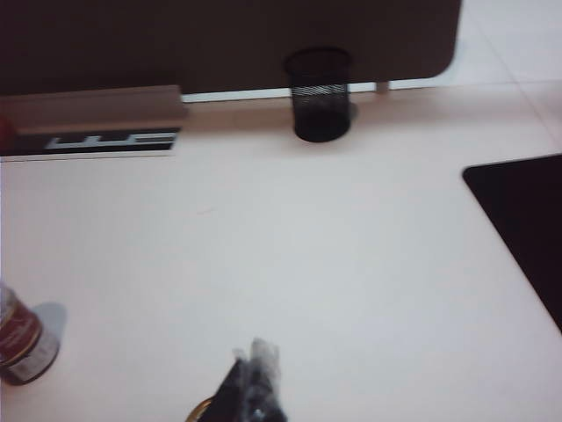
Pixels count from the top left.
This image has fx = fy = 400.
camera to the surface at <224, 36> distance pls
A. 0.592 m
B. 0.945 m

A

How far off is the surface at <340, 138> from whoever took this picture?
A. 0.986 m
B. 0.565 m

B

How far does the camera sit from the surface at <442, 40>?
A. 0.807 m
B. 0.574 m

B

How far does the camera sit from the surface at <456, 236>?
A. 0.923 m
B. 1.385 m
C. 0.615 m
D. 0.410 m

D

